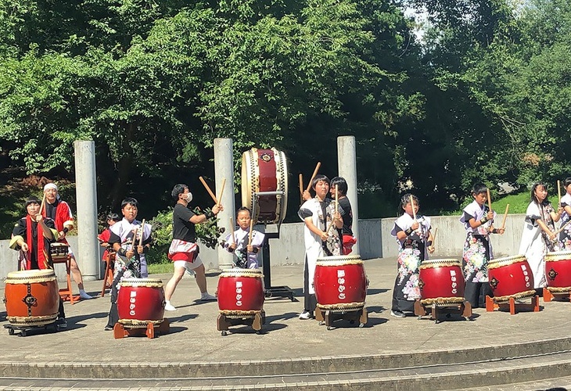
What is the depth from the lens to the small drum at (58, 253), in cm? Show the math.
Edges: (58, 242), (58, 262)
True span across the view ≈ 29.6 cm
Span in pixels = 262 − 242 = 20 px
Focal length ≈ 870 px
Distance from the camera = focal length × true span / span in pixels = 870 × 29.6 / 20 = 1287.6 cm
